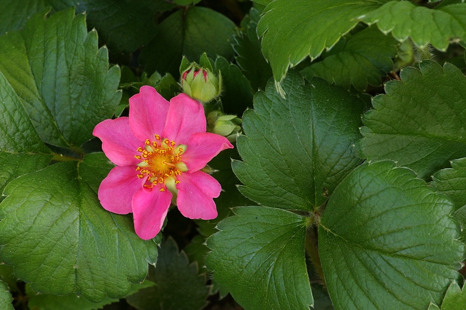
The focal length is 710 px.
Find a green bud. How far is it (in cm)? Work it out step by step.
Position in the image: (201, 83)
Opposite edges: (182, 74), (219, 92)
Apparent span = √((219 − 182)² + (92 − 74)²) = 41 px
True span ≈ 1.0 cm
Depth = focal length × true span / apparent span = 710 × 1.0 / 41 = 17.3 cm
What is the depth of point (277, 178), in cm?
18.0
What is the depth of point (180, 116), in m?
0.177
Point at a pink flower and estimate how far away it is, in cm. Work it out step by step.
Position in the image: (159, 160)
Opposite edges: (152, 237), (156, 91)
Apparent span = √((156 − 152)² + (237 − 91)²) = 146 px
True span ≈ 3.6 cm
Depth = focal length × true span / apparent span = 710 × 3.6 / 146 = 17.5 cm
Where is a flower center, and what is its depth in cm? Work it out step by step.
Position in the image: (161, 163)
Opposite edges: (157, 134), (163, 190)
Apparent span = √((163 − 157)² + (190 − 134)²) = 56 px
True span ≈ 1.4 cm
Depth = focal length × true span / apparent span = 710 × 1.4 / 56 = 17.7 cm
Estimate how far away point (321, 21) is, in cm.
16.4
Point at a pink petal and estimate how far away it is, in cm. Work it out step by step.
Position in the image: (147, 113)
Opposite edges: (145, 140), (149, 86)
Apparent span = √((149 − 145)² + (140 − 86)²) = 54 px
True span ≈ 1.4 cm
Depth = focal length × true span / apparent span = 710 × 1.4 / 54 = 18.4 cm
